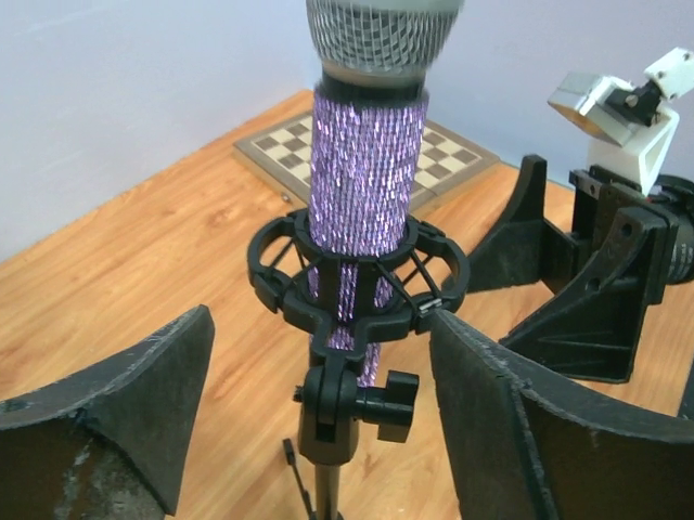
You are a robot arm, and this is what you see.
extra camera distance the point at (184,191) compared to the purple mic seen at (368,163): 0.501 metres
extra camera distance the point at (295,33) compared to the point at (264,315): 0.292 metres
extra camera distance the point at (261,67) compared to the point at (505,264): 0.418 metres
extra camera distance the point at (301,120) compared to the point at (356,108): 0.610 metres
